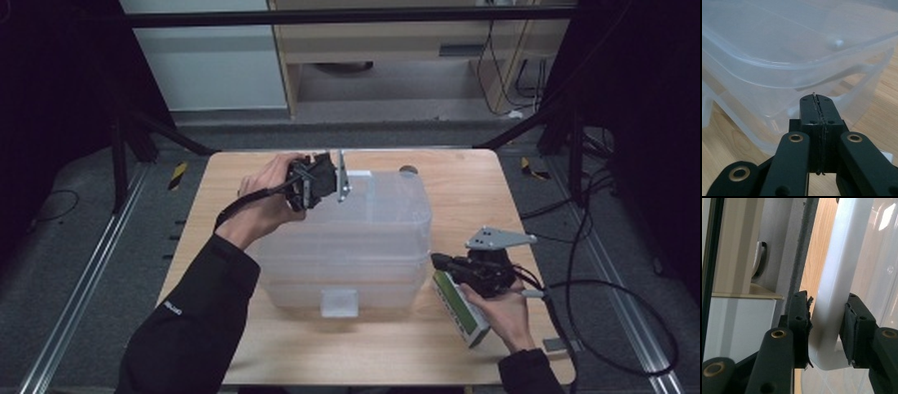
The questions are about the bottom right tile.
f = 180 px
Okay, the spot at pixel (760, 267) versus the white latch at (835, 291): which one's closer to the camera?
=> The nearer one is the white latch at (835, 291).
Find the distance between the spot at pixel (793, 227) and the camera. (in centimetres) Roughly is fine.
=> Maybe 155 cm.
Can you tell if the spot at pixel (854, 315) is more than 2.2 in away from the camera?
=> Yes.
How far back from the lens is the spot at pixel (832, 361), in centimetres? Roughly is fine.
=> It's about 10 cm away.
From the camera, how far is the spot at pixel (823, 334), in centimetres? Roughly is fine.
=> 10 cm from the camera.
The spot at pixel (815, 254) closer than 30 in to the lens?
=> Yes.
